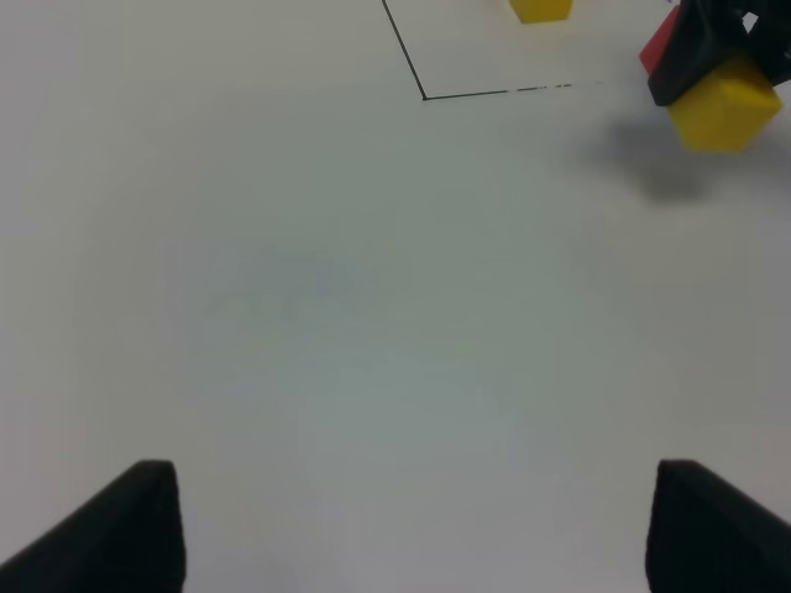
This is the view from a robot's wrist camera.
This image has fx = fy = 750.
In the eye-in-hand camera, how far vertically is the yellow block at x=723, y=111 from the gripper's approach line in centimetres?
1.1 up
Which way is the yellow block at x=723, y=111 from the fingertips, left or right, and how far in centimetres?
17.0 right
How far in the gripper's pointing direction does the yellow block at x=723, y=111 lie beyond the fingertips in centimetres? Leave out the unit.
30.7
